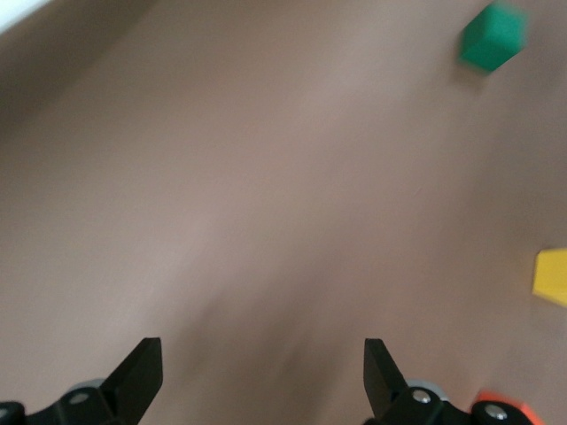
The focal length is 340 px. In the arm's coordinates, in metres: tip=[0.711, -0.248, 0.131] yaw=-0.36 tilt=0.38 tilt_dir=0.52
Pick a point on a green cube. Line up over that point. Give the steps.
Green cube: pixel (494, 35)
Going straight down, the gripper lands at: (235, 319)
Gap right in the picture ≈ 0.295 m
Gap up in the picture ≈ 0.310 m
Picture right, in the arm's axes = (cos(yaw), sin(yaw)) = (cos(-0.36), sin(-0.36)) = (0.936, -0.352)
Picture up, in the arm's axes = (-sin(yaw), cos(yaw)) = (0.352, 0.936)
Move = gap right × picture right + gap up × picture up = 0.295 × (0.936, -0.352) + 0.310 × (0.352, 0.936) = (0.385, 0.186) m
Goal = tip + move = (0.711, -0.248) + (0.385, 0.186) = (1.096, -0.062) m
Distance to move = √(0.385² + 0.186²) = 0.428 m
Lined up already (within 0.02 m)? 0.428 ≥ 0.02, so no
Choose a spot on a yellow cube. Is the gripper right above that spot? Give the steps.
Yellow cube: pixel (550, 276)
Going straight down, the gripper lands at: (235, 319)
Gap right in the picture ≈ 0.350 m
Gap up in the picture ≈ 0.031 m
Picture right, in the arm's axes = (cos(yaw), sin(yaw)) = (cos(-0.36), sin(-0.36)) = (0.936, -0.352)
Picture up, in the arm's axes = (-sin(yaw), cos(yaw)) = (0.352, 0.936)
Move = gap right × picture right + gap up × picture up = 0.350 × (0.936, -0.352) + 0.031 × (0.352, 0.936) = (0.339, -0.094) m
Goal = tip + move = (0.711, -0.248) + (0.339, -0.094) = (1.050, -0.342) m
Distance to move = √(0.339² + (-0.094)²) = 0.352 m
Lined up (within 0.02 m)? 0.352 ≥ 0.02, so no
